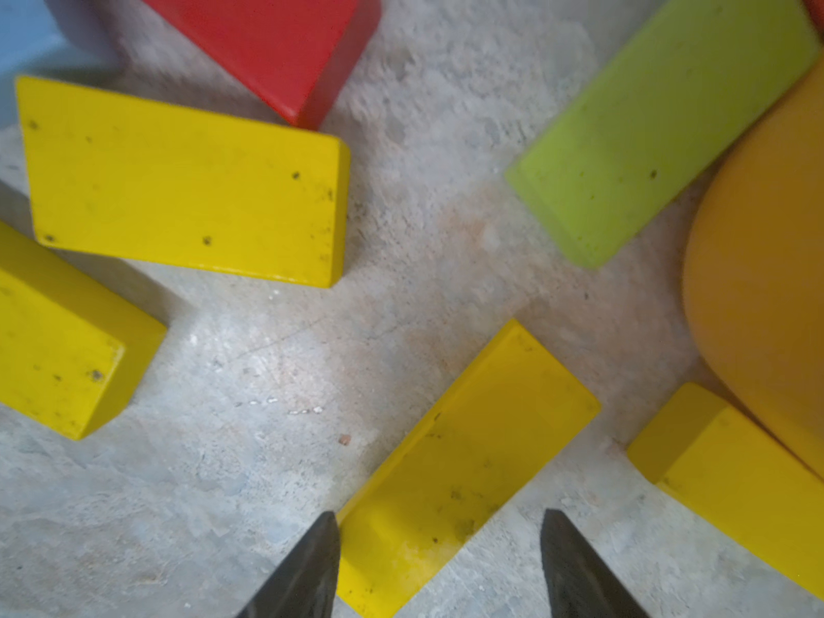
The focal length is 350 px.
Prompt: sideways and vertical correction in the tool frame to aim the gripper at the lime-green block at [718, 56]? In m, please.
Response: right: 0.055 m, up: 0.102 m

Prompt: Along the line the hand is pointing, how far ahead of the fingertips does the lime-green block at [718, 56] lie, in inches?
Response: approximately 0.9 in

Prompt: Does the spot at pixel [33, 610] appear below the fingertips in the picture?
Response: yes

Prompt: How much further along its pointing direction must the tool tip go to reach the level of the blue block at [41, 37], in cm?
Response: approximately 1.5 cm

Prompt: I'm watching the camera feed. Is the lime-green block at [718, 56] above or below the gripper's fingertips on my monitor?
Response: above

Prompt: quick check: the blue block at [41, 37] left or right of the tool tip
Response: left

